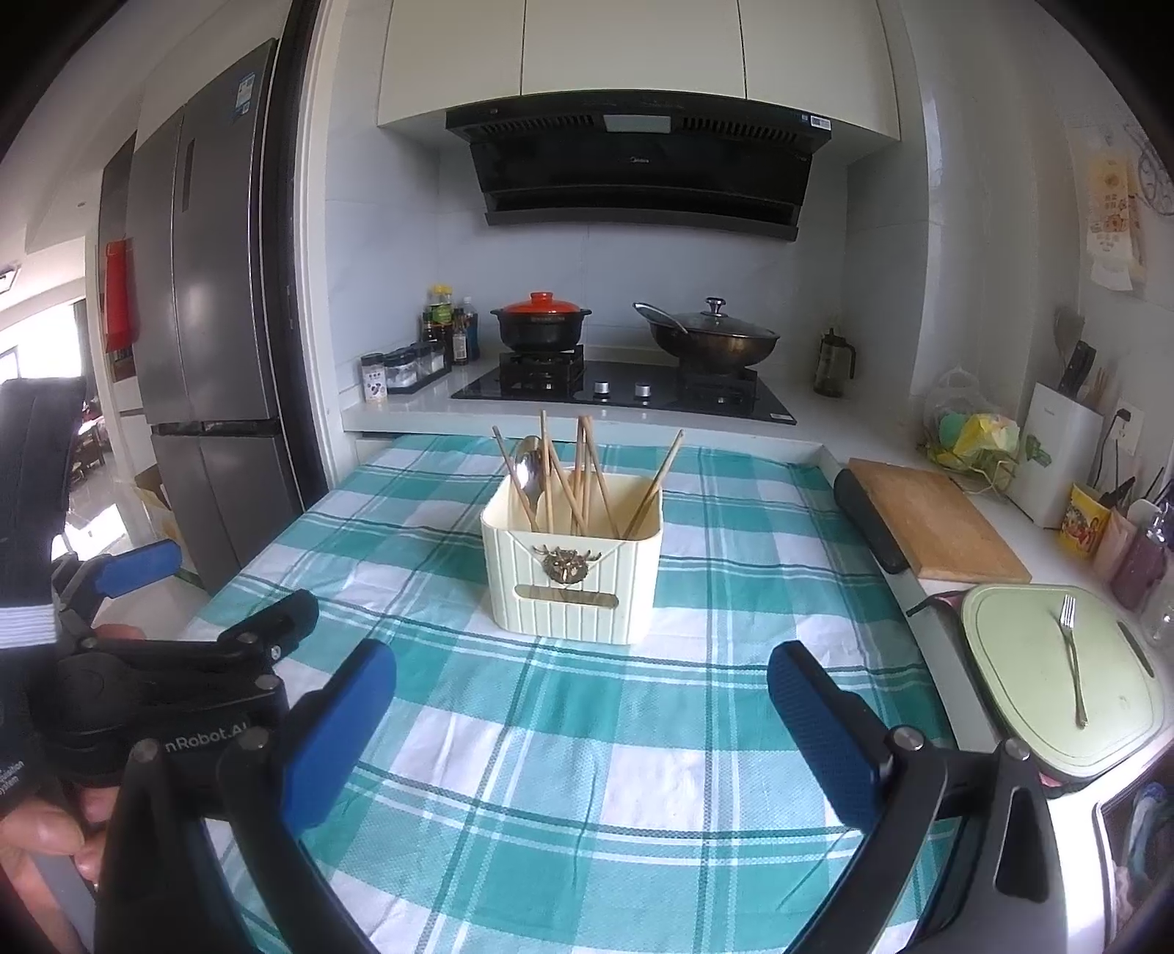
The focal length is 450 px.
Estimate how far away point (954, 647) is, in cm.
31.2
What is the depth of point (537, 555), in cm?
38.9
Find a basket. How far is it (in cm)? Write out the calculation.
Pixel: (560, 584)
Opposite edges: (485, 551), (657, 568)
Apparent size = sqrt((657 - 485)**2 + (568 - 551)**2) = 173 px
Actual size ~ 15.4 cm
Distance = focal length * actual size / apparent size = 450 * 15.4 / 173 = 40.1 cm
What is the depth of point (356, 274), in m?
0.87
